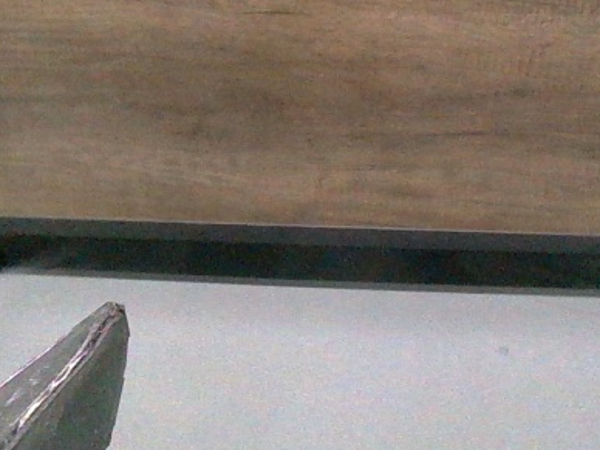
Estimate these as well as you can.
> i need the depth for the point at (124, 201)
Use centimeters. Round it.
81cm
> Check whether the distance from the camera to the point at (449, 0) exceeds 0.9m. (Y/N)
N
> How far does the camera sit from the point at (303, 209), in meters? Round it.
0.79m
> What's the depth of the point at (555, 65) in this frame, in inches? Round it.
25in
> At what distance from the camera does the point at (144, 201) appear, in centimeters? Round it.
80cm
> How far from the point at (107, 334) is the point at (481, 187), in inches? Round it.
28in
